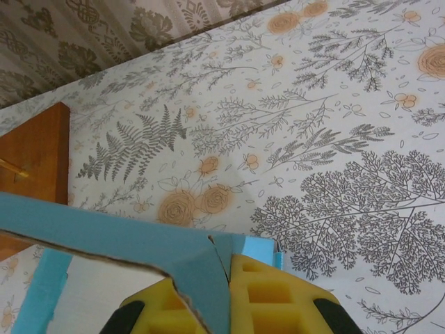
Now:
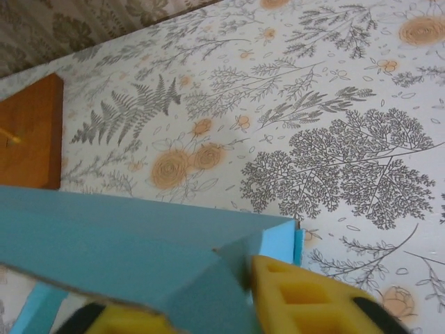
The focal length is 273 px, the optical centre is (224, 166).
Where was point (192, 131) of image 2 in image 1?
[198, 169]
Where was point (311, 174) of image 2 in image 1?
[324, 224]
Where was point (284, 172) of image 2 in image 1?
[296, 221]
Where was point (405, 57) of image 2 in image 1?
[426, 91]
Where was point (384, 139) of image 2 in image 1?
[405, 187]
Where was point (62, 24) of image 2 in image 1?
[68, 51]
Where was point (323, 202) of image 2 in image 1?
[339, 258]
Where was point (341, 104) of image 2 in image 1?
[356, 143]
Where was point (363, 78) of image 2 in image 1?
[380, 115]
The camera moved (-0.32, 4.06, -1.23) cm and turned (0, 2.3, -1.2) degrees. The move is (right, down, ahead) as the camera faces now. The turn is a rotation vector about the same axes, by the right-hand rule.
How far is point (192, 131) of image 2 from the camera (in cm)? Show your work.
Match in image 1: (198, 169)
Lens distortion: small
With the camera's turn undone = (198, 169) rotated by (0, -2.3, 1.2) degrees = (187, 168)
Disparity in y = 168 − 131 = 37 px
Pixels from centre = 168 − 166 = 2 px
Depth = (focal length × move down − pixels from centre × move ahead) ÷ disparity = (273 × 4.06 − 2 × (-1.23)) ÷ 37 = (1108.38 − (-2.46)) ÷ 37 = 1110.84 ÷ 37 = 30.0 cm
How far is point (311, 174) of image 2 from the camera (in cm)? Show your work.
Match in image 1: (324, 224)
Lens distortion: small
With the camera's turn undone = (324, 224) rotated by (0, -2.3, 1.2) degrees = (311, 225)
Disparity in y = 225 − 174 = 51 px
Pixels from centre = 225 − 166 = 59 px
Depth = (focal length × move down − pixels from centre × move ahead) ÷ disparity = (273 × 4.06 − 59 × (-1.23)) ÷ 51 = (1108.38 − (-72.57)) ÷ 51 = 1180.95 ÷ 51 = 23.2 cm
